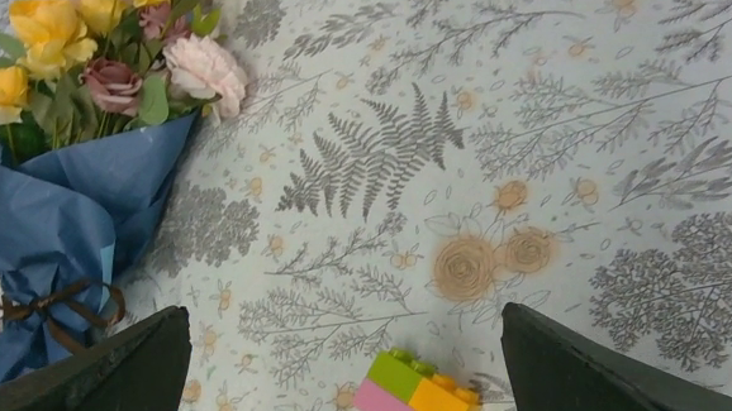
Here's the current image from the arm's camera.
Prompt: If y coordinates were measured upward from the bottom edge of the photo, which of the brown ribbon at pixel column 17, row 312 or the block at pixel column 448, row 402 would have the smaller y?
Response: the block

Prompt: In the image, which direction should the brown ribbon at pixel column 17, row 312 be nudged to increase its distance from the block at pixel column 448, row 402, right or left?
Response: left

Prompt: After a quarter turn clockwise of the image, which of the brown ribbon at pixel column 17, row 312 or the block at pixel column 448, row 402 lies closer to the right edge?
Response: the brown ribbon

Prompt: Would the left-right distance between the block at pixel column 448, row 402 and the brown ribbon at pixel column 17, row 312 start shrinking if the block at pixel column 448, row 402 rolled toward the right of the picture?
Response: no

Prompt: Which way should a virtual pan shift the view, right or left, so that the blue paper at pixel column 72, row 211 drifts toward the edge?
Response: right

